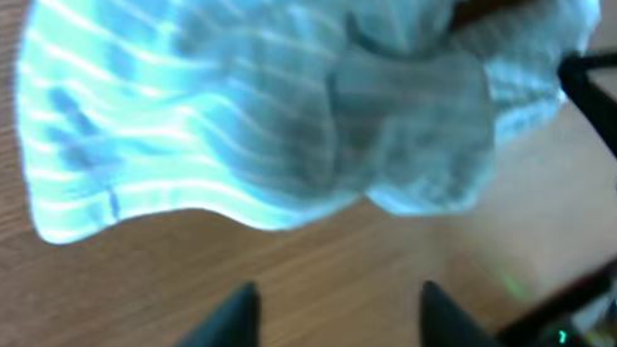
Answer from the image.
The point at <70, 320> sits 7.4 inches from the camera.
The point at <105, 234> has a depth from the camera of 6.6 inches.
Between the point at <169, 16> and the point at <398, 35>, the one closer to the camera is the point at <169, 16>.
